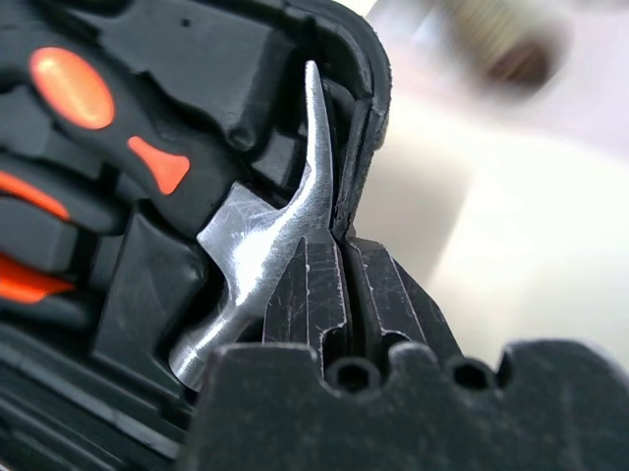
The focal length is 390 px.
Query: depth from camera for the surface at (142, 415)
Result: 137 millimeters
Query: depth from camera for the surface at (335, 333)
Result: 65 millimeters
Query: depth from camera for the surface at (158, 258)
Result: 133 millimeters
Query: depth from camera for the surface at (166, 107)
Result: 128 millimeters
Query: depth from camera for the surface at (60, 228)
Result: 147 millimeters
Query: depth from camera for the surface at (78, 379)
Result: 143 millimeters
